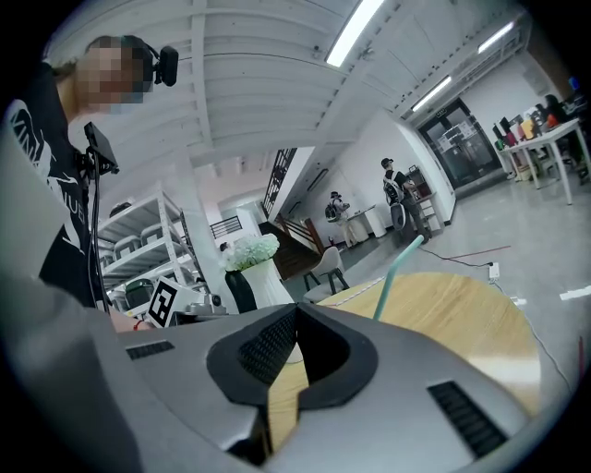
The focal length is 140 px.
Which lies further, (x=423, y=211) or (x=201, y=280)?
(x=423, y=211)

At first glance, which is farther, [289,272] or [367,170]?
[289,272]

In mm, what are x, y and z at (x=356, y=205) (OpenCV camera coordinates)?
(1724, -838, 3783)

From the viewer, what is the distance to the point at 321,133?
8.249ft

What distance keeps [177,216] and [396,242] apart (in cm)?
383.5

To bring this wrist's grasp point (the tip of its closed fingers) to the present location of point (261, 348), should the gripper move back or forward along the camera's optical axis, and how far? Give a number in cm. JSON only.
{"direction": "back", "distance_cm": 4.2}

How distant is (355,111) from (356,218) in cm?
268.2

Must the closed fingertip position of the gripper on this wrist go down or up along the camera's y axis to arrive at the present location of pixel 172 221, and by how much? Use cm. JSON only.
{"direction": "up", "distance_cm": 22.1}

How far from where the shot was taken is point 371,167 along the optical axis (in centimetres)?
303.9

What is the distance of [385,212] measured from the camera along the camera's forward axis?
122.60 inches

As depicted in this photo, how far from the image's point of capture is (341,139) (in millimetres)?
2888

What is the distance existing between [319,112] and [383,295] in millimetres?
3051

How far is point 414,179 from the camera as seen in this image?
2253 mm

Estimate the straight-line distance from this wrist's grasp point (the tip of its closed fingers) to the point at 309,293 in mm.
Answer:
1508

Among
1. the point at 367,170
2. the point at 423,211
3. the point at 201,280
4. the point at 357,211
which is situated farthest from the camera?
the point at 357,211

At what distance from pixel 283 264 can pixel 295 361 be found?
13.052 feet

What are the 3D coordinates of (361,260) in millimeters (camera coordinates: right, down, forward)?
(1103, 449, 2236)

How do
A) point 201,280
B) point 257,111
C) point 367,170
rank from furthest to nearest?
point 367,170
point 257,111
point 201,280

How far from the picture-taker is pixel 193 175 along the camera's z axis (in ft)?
5.03

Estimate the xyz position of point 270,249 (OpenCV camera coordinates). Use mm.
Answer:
(-54, 31, 276)

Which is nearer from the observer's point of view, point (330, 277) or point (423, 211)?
point (330, 277)

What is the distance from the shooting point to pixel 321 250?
13.776 feet

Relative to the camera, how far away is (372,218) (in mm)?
3213

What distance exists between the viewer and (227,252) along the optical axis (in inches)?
11.21

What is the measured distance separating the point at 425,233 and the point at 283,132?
320.2cm

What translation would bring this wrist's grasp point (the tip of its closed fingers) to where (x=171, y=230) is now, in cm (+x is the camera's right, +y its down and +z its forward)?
(-114.9, -9.2, 92.2)

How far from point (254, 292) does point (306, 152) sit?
345.5cm
